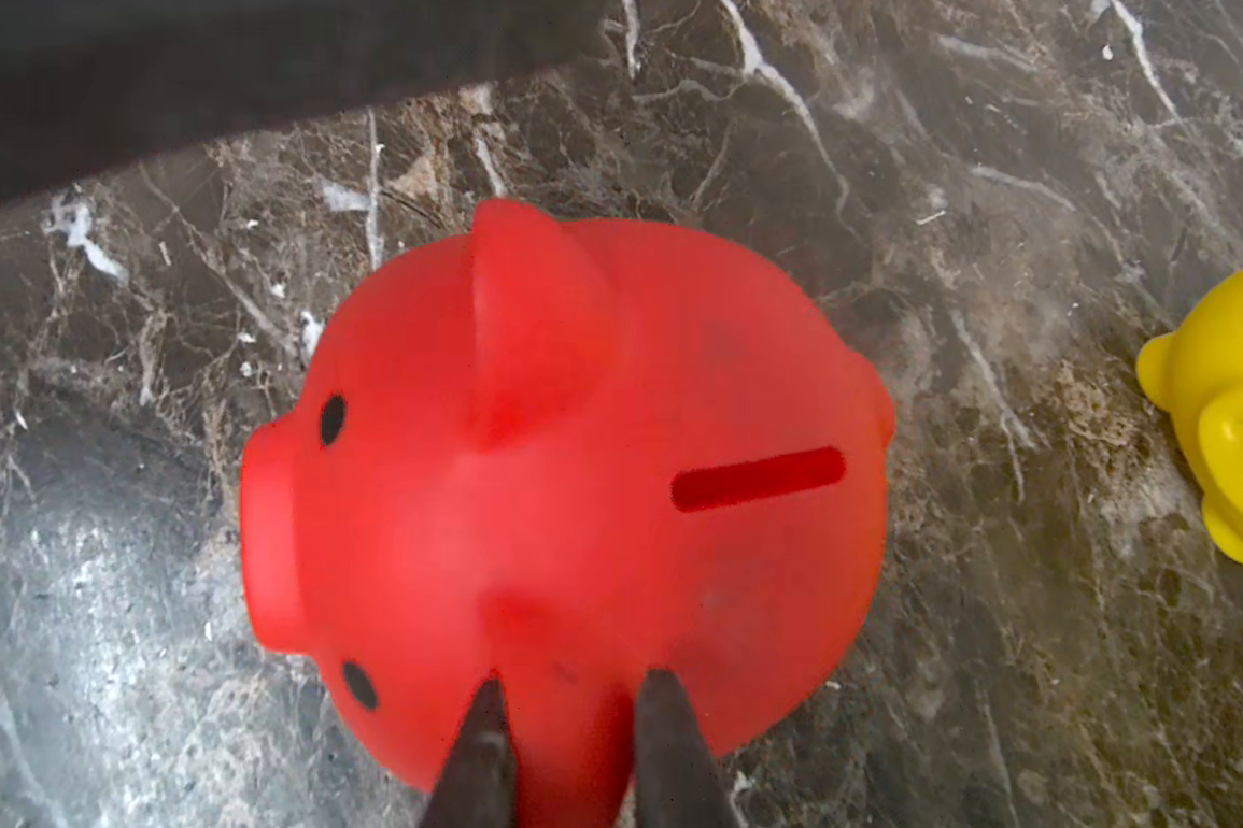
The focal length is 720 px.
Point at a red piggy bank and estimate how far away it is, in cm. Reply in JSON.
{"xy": [567, 484], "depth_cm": 9.5}
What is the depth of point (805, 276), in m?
0.243
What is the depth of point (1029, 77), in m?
0.286
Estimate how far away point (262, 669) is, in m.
0.185
